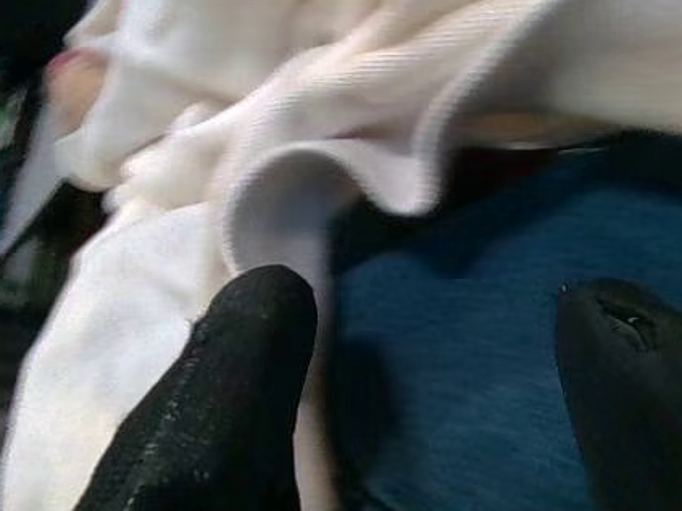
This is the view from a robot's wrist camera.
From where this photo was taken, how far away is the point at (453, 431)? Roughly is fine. ~12 cm
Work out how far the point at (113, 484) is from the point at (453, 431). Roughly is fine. ~7 cm
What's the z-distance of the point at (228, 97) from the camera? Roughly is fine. ~15 cm
